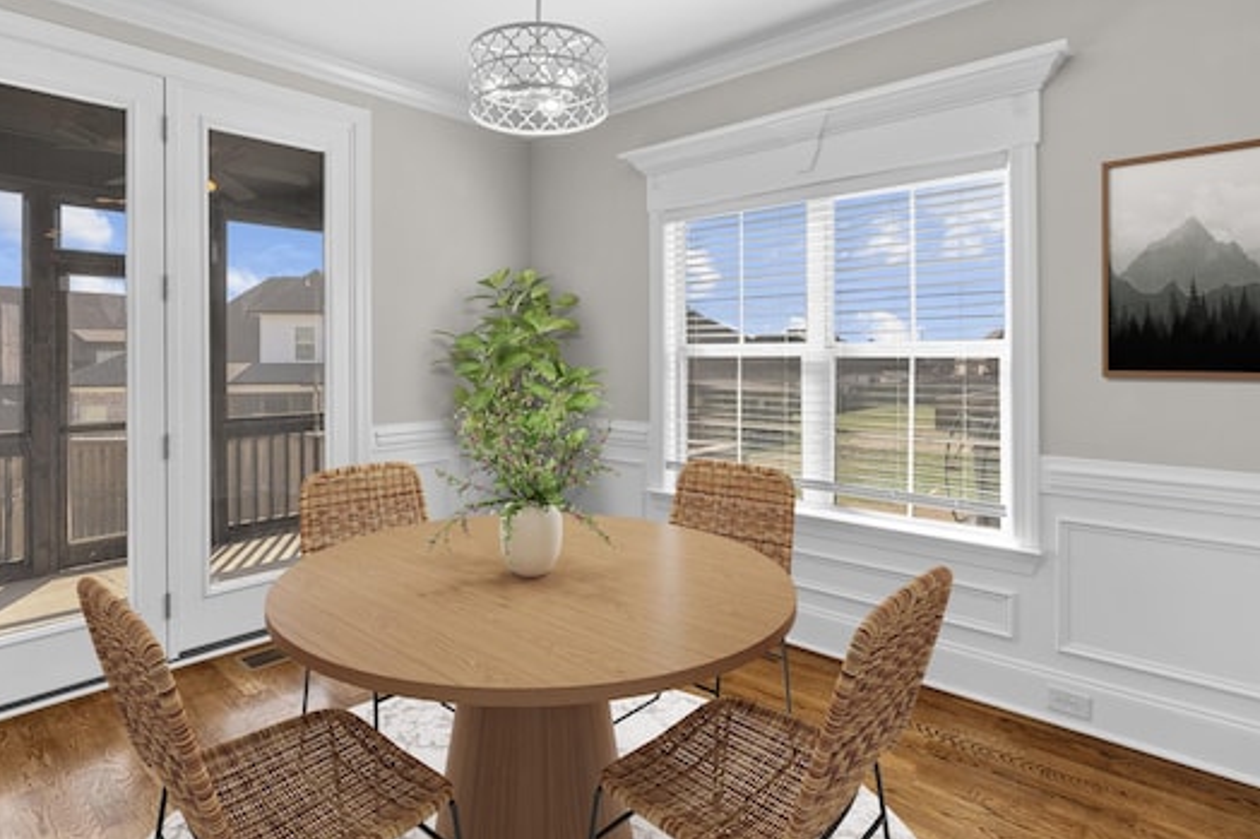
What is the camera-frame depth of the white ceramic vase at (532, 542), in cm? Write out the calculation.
Edge pixels: (531, 505), (531, 579)
Actual size across the line of sight: about 17.8 cm
Size in pixels = 579 - 505 = 74 px
Focal length: about 780 px
Depth = focal length * actual size / size in pixels = 780 * 17.8 / 74 = 187.6 cm
